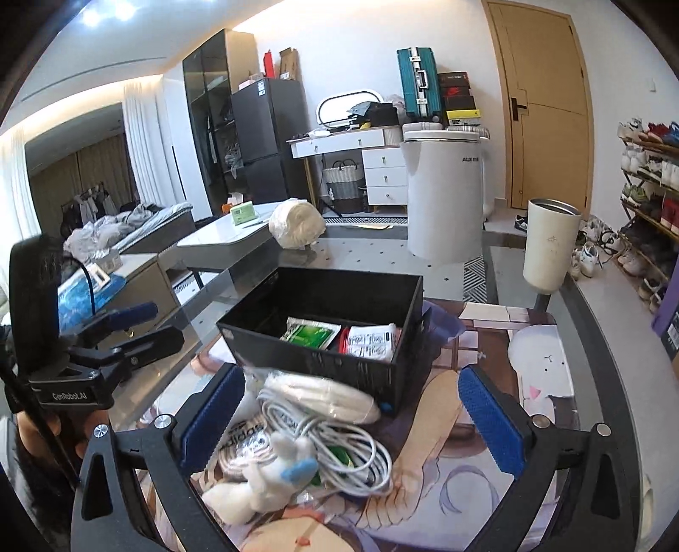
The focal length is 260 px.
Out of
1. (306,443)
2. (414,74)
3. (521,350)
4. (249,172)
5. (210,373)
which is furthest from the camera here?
(249,172)

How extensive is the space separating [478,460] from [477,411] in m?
0.125

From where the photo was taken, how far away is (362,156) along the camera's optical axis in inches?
81.39

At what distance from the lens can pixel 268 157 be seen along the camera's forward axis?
6.934 ft

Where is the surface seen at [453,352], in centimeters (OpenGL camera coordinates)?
(10.9, -6.2, -26.2)

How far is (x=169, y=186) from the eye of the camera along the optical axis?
2800mm

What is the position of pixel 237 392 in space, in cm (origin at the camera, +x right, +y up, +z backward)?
(-4.8, -4.1, -9.5)

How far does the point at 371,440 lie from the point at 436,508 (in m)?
0.076

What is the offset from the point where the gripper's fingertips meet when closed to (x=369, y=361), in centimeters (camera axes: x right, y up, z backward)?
(1.1, -0.9, -4.6)

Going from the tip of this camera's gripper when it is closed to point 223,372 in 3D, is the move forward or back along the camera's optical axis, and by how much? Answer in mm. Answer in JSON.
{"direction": "back", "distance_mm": 36}

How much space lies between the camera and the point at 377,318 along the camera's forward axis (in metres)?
0.300

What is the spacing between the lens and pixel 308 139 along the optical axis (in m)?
1.931

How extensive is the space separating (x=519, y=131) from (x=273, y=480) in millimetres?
2592

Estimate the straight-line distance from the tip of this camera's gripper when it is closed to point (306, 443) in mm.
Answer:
73

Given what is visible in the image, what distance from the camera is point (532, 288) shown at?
1.075 ft

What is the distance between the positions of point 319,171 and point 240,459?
2565 millimetres

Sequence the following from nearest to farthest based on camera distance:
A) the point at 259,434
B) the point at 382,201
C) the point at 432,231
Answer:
the point at 259,434 → the point at 432,231 → the point at 382,201

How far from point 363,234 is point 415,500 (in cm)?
52.9

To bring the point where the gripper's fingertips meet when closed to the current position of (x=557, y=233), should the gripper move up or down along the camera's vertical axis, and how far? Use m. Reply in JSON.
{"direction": "up", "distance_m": 0.117}

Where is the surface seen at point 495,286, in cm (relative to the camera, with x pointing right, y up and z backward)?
(21.6, 1.2, -35.1)

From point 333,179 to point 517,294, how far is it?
2.153 meters

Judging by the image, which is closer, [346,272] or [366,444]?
[366,444]

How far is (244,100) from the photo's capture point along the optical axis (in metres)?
1.824

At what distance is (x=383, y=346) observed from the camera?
247 mm

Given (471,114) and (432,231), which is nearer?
(432,231)

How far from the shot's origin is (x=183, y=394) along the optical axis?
0.800 feet

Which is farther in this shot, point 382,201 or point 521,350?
point 382,201
